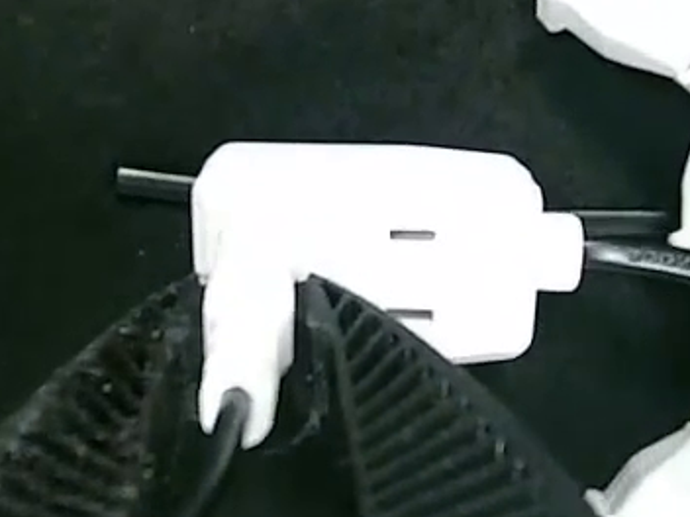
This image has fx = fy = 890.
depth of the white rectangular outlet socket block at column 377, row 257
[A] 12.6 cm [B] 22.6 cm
A
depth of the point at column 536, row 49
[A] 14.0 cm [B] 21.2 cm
A
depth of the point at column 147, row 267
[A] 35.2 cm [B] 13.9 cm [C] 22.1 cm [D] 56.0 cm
B
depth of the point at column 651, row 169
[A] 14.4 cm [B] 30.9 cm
A
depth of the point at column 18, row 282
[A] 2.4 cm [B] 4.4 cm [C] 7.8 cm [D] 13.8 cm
D
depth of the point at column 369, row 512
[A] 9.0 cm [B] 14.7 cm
A
